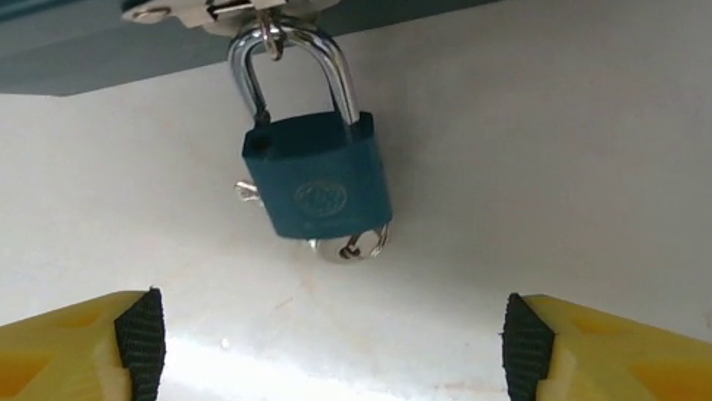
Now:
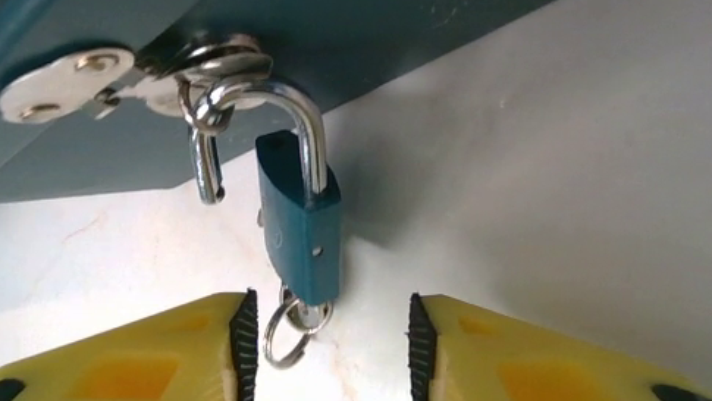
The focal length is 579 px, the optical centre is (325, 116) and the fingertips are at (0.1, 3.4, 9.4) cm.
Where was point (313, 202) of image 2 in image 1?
[351, 135]
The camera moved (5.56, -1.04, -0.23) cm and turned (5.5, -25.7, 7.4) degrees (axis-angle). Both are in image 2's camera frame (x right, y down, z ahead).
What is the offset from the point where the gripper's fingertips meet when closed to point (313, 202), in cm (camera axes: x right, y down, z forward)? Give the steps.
Match in image 1: (351, 135)
Lens distortion: small
Without the rotation = (351, 135) rotated by (-5.5, 25.7, -7.4) degrees = (644, 176)
Parallax in x = 644 - 313 = 331 px
Pixels from centre = 644 - 325 = 319 px
Depth = (focal length × move right - pixels from centre × move ahead) / parallax = (579 × 5.56 - 319 × (-0.23)) / 331 = (3219.24 - (-73.37)) / 331 = 3292.61 / 331 = 9.9 cm
Right of the camera = (x - centre x) × depth / focal length = (313 - 325) × 9.9 / 579 = -0.2 cm
Down from the camera = (y - centre y) × depth / focal length = (202 - 116) × 9.9 / 579 = 1.5 cm
Offset = (right, down, depth) - fingertips = (-0.2, 1.5, 9.9) - (0.1, 3.4, 9.4) = (-0.3, -1.9, 0.5) cm
Would closing now pinch that exact spot? maybe
